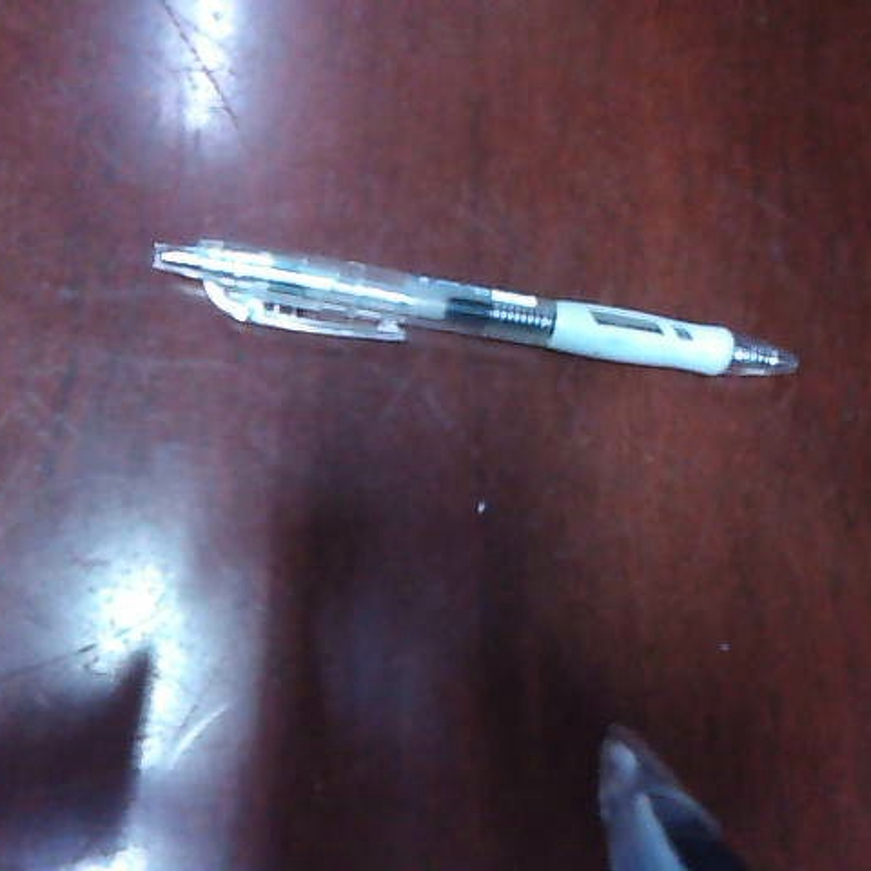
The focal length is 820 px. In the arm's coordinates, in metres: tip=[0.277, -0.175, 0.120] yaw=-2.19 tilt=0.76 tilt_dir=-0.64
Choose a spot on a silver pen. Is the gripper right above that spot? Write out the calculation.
Silver pen: pixel (291, 291)
Spot straight below the gripper: (314, 714)
Offset right in the image ≈ -0.008 m
Offset up in the image ≈ 0.087 m
Image right, in the arm's axes = (cos(yaw), sin(yaw)) = (cos(-2.19), sin(-2.19)) = (-0.580, -0.814)
Image up, in the arm's axes = (-sin(yaw), cos(yaw)) = (0.814, -0.580)
Move = offset right × image right + offset up × image up = -0.008 × (-0.580, -0.814) + 0.087 × (0.814, -0.580) = (0.075, -0.044) m
Target = tip + move = (0.277, -0.175) + (0.075, -0.044) = (0.352, -0.219) m
Length of the move = √(0.075² + (-0.044)²) = 0.087 m
Lined up (within 0.02 m)? 0.087 ≥ 0.02, so no
